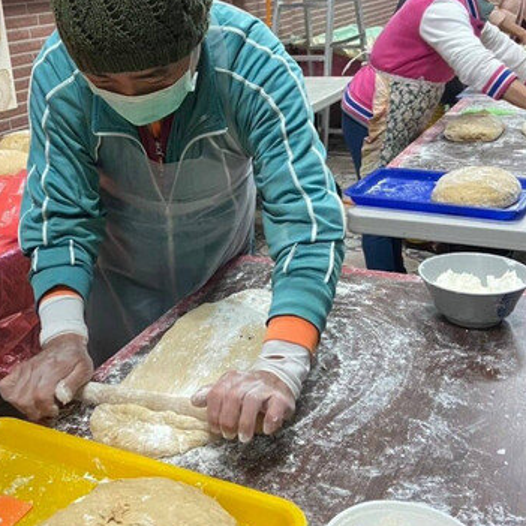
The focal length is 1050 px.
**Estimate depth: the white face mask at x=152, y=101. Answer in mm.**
1491 millimeters or so.

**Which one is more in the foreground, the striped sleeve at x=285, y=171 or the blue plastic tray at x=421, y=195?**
Pretty sure it's the striped sleeve.

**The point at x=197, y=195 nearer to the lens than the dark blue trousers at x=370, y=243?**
Yep

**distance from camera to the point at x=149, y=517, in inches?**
Roughly 48.1 inches.

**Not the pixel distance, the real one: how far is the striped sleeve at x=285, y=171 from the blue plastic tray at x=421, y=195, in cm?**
Looks like 84.7 centimeters.

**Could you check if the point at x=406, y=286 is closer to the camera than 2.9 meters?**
Yep

